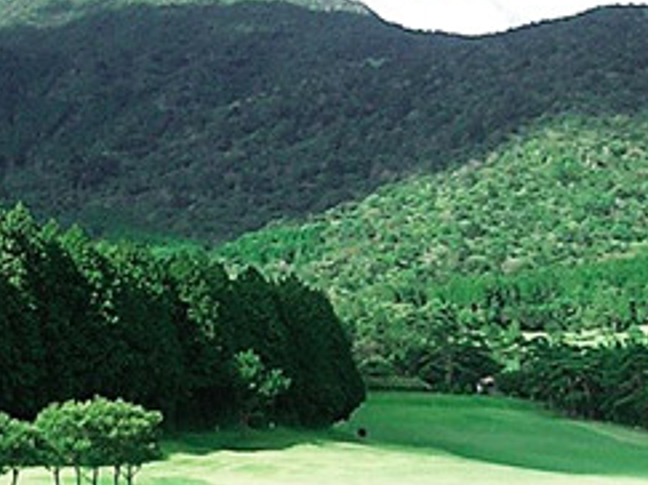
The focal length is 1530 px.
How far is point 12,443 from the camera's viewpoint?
6332cm

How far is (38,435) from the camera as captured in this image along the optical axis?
64.2 m

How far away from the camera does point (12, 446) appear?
63.4 m

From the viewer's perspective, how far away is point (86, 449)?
64427 millimetres

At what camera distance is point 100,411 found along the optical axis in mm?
65364

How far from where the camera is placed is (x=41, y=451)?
64.8 meters

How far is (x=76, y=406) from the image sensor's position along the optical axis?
216 feet
